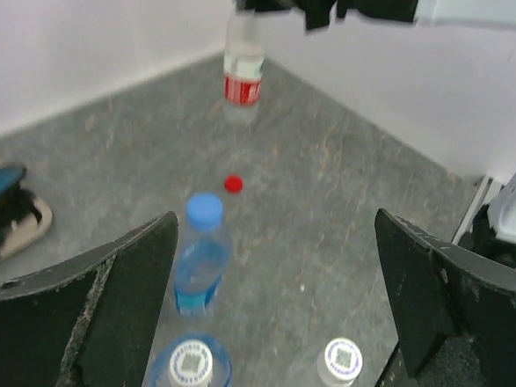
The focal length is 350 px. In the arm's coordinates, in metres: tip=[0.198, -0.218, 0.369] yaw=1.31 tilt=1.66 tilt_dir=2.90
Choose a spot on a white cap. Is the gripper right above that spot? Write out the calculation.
White cap: at (192, 358)
Going straight down, the gripper lands: below the picture
Error right in the picture ≈ -0.033 m
Error up in the picture ≈ -0.014 m (measured parallel to the ground, though from here the point appears above the landing spot)
Picture right, in the arm's axes = (cos(yaw), sin(yaw)) = (cos(1.31), sin(1.31)) = (0.258, 0.966)
Picture up, in the arm's axes = (-sin(yaw), cos(yaw)) = (-0.966, 0.258)
Move = error right * picture right + error up * picture up = -0.033 * (0.258, 0.966) + (-0.014) * (-0.966, 0.258) = (0.005, -0.035) m
New position = tip + move = (0.198, -0.218) + (0.005, -0.035) = (0.203, -0.253) m
Distance to move = sqrt(0.005^2 + (-0.035)^2) = 0.035 m
Lined up (within 0.02 m)? 0.035 >= 0.02, so no
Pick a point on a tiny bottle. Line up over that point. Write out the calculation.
Tiny bottle: at (244, 54)
Going straight down, the gripper lands: below the picture
Error right in the picture ≈ -0.030 m
Error up in the picture ≈ 0.400 m
Picture right, in the arm's axes = (cos(yaw), sin(yaw)) = (cos(1.31), sin(1.31)) = (0.258, 0.966)
Picture up, in the arm's axes = (-sin(yaw), cos(yaw)) = (-0.966, 0.258)
Move = error right * picture right + error up * picture up = -0.030 * (0.258, 0.966) + 0.400 * (-0.966, 0.258) = (-0.394, 0.074) m
New position = tip + move = (0.198, -0.218) + (-0.394, 0.074) = (-0.196, -0.144) m
Distance to move = sqrt((-0.394)^2 + 0.074^2) = 0.401 m
Already lined up (within 0.02 m)? 0.401 >= 0.02, so no
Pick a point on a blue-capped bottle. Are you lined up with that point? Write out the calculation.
Blue-capped bottle: at (201, 264)
Going straight down, the gripper lands: below the picture
Error right in the picture ≈ -0.042 m
Error up in the picture ≈ 0.089 m
Picture right, in the arm's axes = (cos(yaw), sin(yaw)) = (cos(1.31), sin(1.31)) = (0.258, 0.966)
Picture up, in the arm's axes = (-sin(yaw), cos(yaw)) = (-0.966, 0.258)
Move = error right * picture right + error up * picture up = -0.042 * (0.258, 0.966) + 0.089 * (-0.966, 0.258) = (-0.097, -0.018) m
New position = tip + move = (0.198, -0.218) + (-0.097, -0.018) = (0.101, -0.236) m
Distance to move = sqrt((-0.097)^2 + (-0.018)^2) = 0.099 m
Lined up (within 0.02 m)? 0.099 >= 0.02, so no
